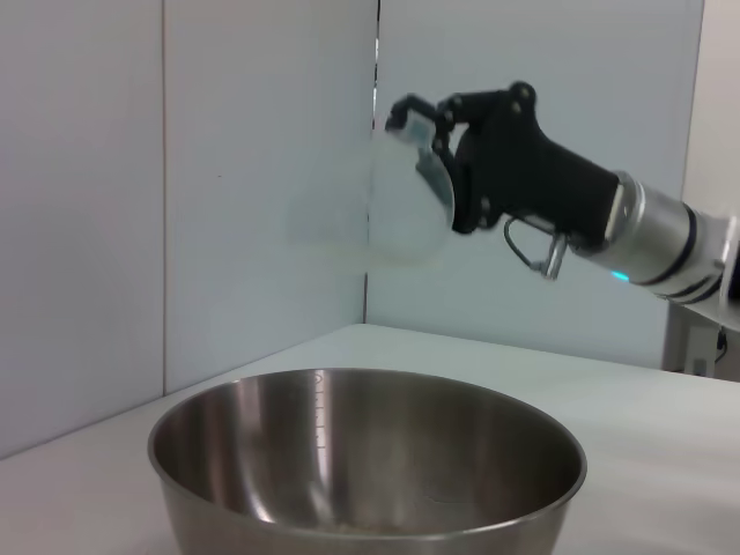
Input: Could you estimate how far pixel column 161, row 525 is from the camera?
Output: 0.437 m
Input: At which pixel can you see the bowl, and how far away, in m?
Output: column 364, row 464, 0.471 m
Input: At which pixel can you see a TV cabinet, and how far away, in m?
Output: not in view
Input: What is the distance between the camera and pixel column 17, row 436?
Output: 0.525 m
